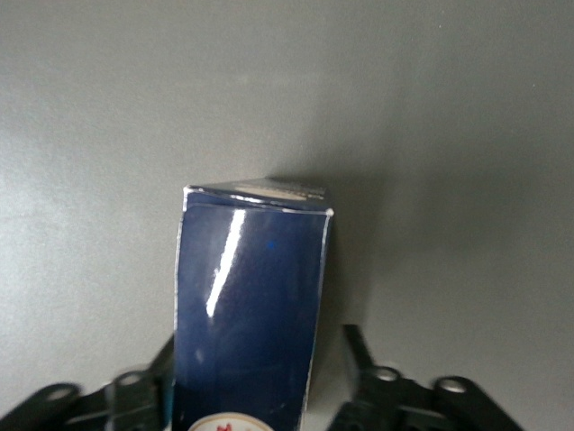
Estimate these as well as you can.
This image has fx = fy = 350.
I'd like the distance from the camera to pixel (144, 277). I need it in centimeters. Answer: 23 cm.
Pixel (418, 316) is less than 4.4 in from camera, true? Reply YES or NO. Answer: NO.
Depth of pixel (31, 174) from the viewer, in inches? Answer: 9 in.
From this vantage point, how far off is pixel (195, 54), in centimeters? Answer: 21 cm.
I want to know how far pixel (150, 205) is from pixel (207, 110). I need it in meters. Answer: 0.07 m.
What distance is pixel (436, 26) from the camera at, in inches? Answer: 8 in.
